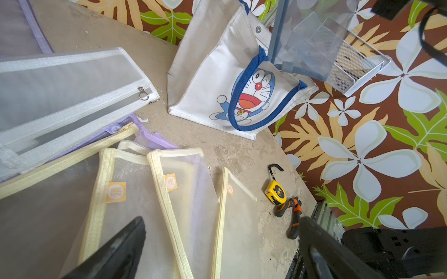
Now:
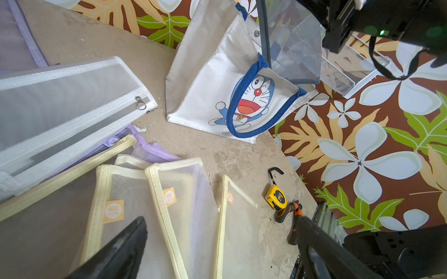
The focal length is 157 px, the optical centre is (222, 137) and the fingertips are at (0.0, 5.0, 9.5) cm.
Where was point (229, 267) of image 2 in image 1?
[229, 258]
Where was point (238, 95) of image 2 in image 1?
[240, 88]
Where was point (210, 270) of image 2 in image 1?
[209, 256]
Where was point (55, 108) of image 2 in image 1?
[58, 92]
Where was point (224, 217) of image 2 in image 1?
[224, 207]
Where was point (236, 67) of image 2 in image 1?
[237, 61]
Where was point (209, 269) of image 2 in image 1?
[208, 256]
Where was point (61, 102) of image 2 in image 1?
[65, 87]
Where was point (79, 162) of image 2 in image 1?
[83, 146]
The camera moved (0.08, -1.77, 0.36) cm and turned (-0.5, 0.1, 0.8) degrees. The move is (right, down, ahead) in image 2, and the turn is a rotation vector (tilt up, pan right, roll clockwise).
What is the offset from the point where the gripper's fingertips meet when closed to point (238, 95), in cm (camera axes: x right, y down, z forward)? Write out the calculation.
In image 1: (240, 88)
Lens distortion: small
Without the rotation = (240, 88) rotated by (0.5, -0.1, -0.8) degrees = (239, 86)
Parallax in y = 86 − 95 = -9 px, too small to triangulate
Estimated depth ≈ 30.3 cm
Right of the camera ≈ 3.2 cm
Down from the camera ≈ -7.7 cm
Offset = (right, down, depth) − fingertips = (3.2, -7.7, 30.3) − (0.0, 5.0, 9.5) = (3.2, -12.7, 20.8) cm
If I closed now, would that point be between the fingertips? no
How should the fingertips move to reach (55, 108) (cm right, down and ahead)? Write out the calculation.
In image 1: (58, 92)
Lens distortion: small, but non-square pixels can throw off triangulation
Estimated depth ≈ 19.2 cm
Right of the camera ≈ -20.6 cm
Down from the camera ≈ -3.4 cm
Offset = (right, down, depth) − fingertips = (-20.6, -3.4, 19.2) − (0.0, 5.0, 9.5) = (-20.6, -8.4, 9.7) cm
If I closed now, would that point be between the fingertips? no
